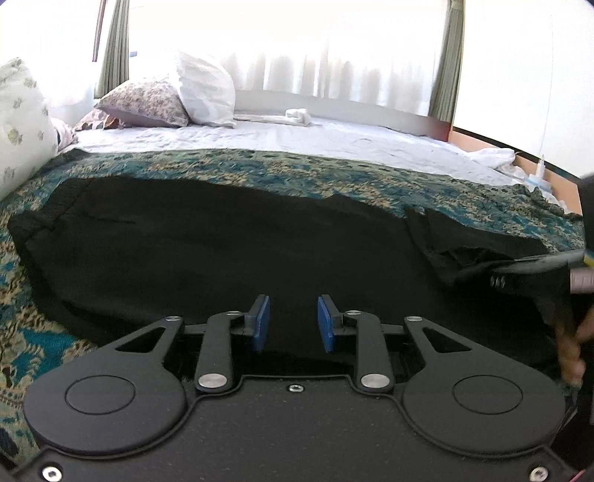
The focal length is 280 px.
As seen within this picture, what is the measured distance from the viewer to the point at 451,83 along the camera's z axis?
146.6 cm

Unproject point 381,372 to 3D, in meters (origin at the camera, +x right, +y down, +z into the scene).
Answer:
(0.022, 0.036, 0.063)

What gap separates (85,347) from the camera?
0.130 meters

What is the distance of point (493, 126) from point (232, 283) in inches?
64.01

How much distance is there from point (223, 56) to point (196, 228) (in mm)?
1618

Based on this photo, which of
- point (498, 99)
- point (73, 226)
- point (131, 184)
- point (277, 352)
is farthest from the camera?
point (498, 99)

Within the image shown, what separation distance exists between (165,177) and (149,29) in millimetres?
1589

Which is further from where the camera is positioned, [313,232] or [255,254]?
[313,232]

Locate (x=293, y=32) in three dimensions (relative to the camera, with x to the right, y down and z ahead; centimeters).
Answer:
(-1.1, -122.7, 136.2)

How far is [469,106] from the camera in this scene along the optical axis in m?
1.348

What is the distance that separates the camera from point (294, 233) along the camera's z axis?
26.4 cm

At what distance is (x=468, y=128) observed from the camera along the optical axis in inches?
54.46

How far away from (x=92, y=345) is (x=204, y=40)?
5.837 feet

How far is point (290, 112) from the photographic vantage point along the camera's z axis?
125.3 cm

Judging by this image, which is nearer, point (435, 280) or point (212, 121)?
point (435, 280)

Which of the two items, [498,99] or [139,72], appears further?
[139,72]

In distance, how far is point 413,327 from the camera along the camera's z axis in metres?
0.086

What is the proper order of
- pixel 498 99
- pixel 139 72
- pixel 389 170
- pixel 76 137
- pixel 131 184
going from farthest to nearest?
pixel 139 72
pixel 498 99
pixel 76 137
pixel 389 170
pixel 131 184

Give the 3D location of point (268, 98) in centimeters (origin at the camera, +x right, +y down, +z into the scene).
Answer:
(-16.5, -82.1, 154.1)

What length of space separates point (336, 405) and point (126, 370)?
5.3cm

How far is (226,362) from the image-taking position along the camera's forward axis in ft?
0.221

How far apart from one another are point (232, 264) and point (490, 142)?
1606 mm

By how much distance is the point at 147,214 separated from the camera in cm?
23.7
